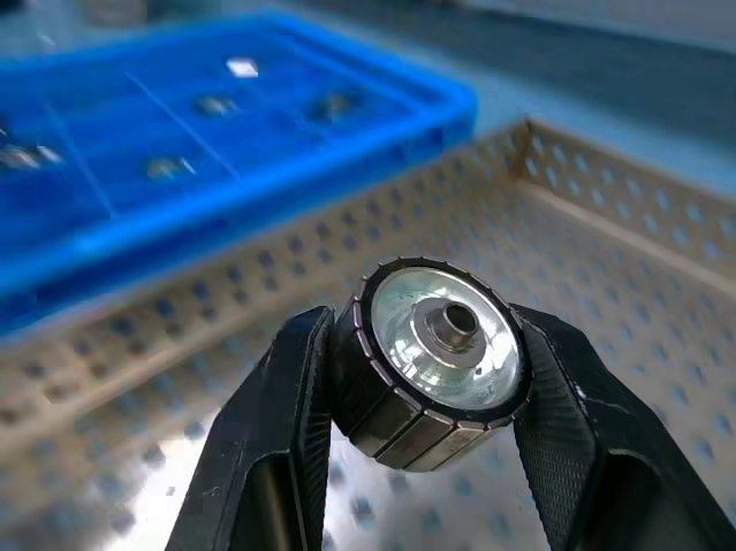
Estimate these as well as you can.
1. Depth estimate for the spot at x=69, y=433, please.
16.0 centimetres.
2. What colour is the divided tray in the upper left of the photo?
Bright blue
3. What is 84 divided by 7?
12
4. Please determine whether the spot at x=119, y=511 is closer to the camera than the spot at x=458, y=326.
No.
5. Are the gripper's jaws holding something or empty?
Holding something
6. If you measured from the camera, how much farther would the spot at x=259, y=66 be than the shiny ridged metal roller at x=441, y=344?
26.3 centimetres.
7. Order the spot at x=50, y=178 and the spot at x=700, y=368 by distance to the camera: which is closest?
The spot at x=700, y=368.
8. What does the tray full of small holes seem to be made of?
It seems to be made of metal.
